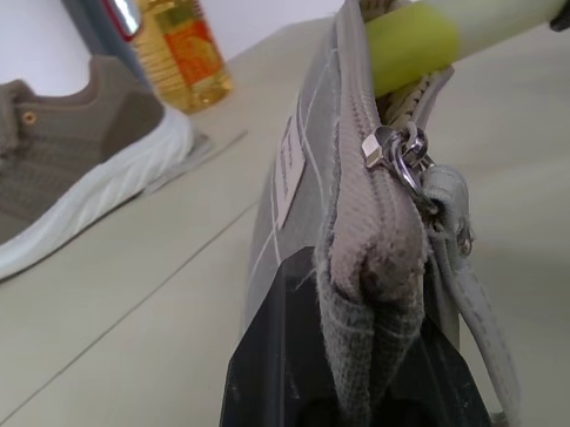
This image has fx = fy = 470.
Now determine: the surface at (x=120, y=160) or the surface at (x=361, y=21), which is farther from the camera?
the surface at (x=120, y=160)

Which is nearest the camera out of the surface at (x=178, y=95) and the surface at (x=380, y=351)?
the surface at (x=380, y=351)

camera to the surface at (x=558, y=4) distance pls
157 mm

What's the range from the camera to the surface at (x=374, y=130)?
78 mm

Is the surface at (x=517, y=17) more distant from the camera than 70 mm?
yep

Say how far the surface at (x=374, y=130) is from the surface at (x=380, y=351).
37 mm

